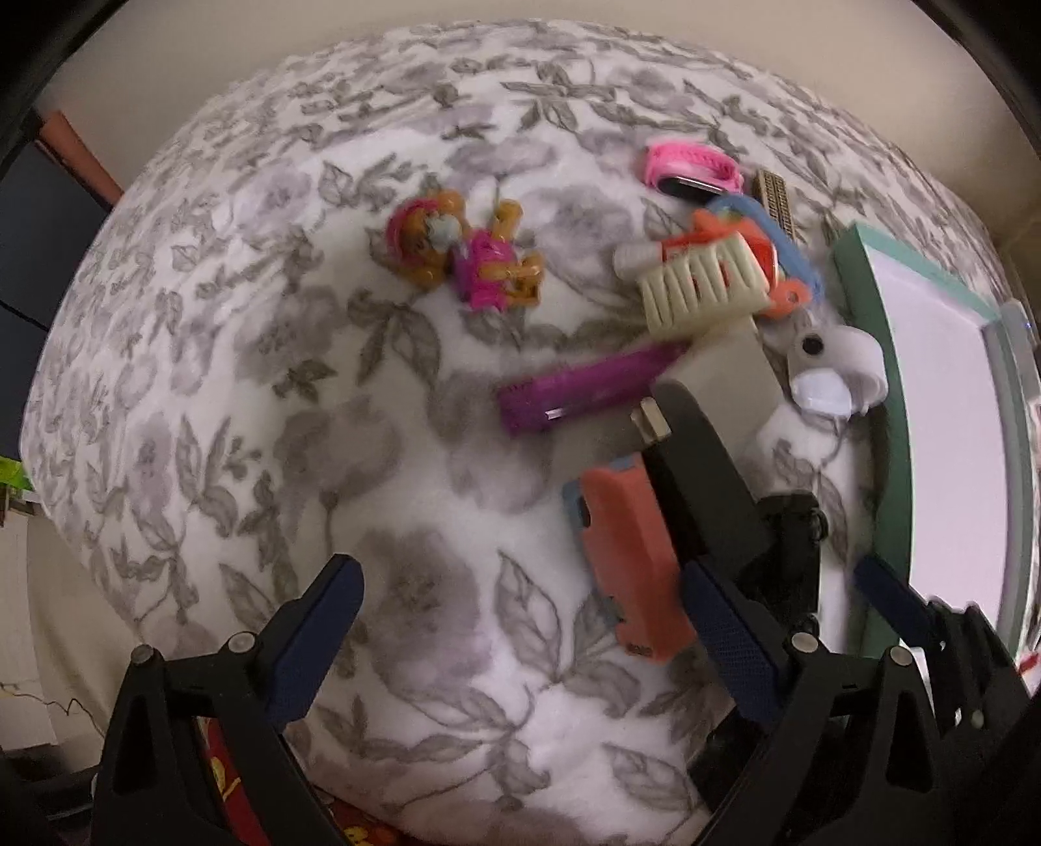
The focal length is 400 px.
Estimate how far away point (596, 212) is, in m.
0.183
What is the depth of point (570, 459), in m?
0.158
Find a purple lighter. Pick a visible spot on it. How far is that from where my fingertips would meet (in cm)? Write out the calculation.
Where the fingertips would meet: at (517, 551), depth ≈ 13.1 cm
Purple lighter: at (533, 403), depth ≈ 15.2 cm
Forward = object depth − fingertip depth = 15.2 − 13.1 = 2.1 cm
Right of the fingertips ≈ 0.6 cm
Down from the fingertips ≈ -5.1 cm
Total distance = √(forward² + right² + down²) = √(2.1² + 0.6² + (-5.1)²) = 5.5 cm
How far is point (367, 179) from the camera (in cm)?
20.0
